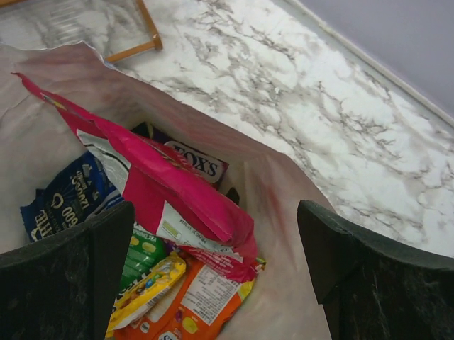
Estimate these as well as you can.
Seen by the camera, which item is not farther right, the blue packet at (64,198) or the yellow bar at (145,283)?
The blue packet
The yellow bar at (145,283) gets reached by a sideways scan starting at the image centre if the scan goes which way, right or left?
Left
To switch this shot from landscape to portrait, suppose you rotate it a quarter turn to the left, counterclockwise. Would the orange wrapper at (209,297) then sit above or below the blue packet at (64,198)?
Above
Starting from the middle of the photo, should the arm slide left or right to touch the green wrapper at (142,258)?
Left
